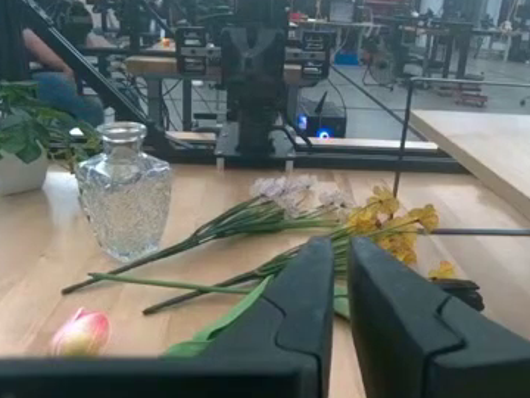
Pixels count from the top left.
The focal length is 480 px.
Query: If I wanted my jaws lined up with the pink bloom @ x=81, y=338, how far would I slide sideways?
Result: About 15.2 centimetres left.
Query: How far away along the pointing direction is the pink bloom @ x=81, y=338 from the gripper fingertips?
Result: About 15.9 centimetres.
